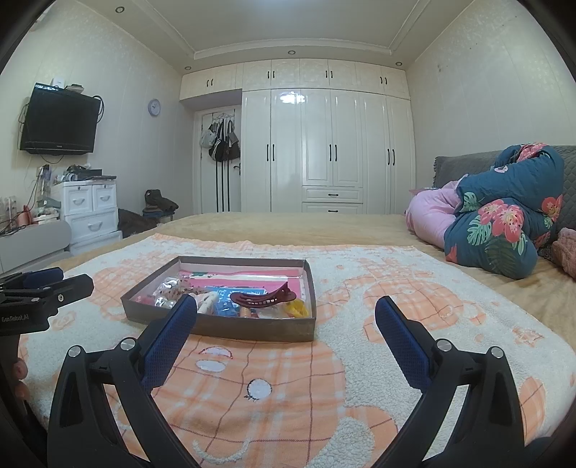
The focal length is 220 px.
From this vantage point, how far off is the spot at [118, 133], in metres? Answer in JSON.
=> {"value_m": 1.59}
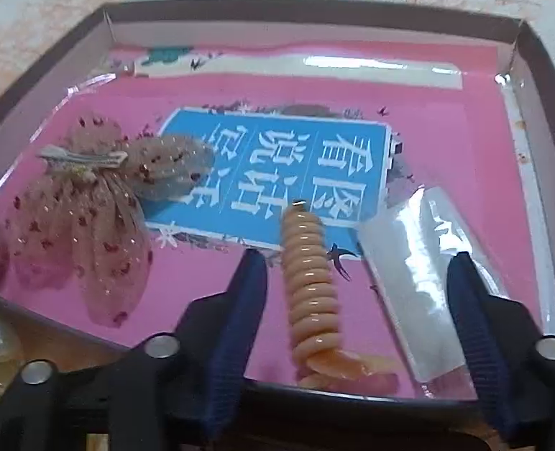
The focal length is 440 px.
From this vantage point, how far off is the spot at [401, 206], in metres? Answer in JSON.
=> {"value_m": 0.17}
